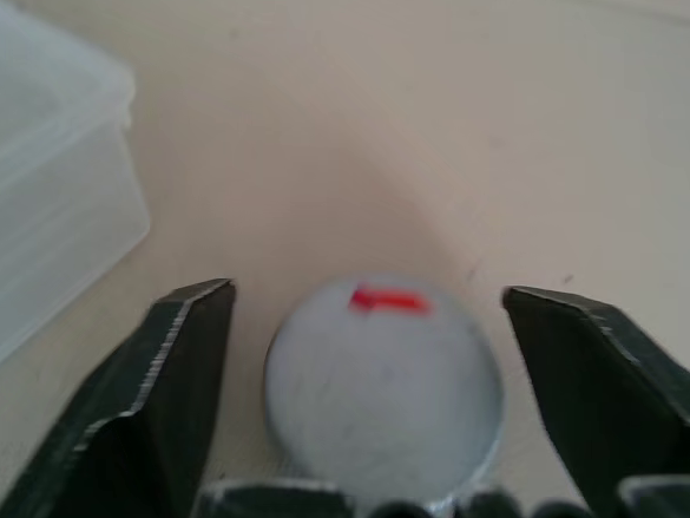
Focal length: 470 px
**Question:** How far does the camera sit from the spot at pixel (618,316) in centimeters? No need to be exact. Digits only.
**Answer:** 7

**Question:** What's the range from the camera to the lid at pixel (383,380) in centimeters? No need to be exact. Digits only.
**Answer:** 8

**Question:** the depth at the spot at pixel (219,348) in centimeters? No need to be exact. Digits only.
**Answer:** 9

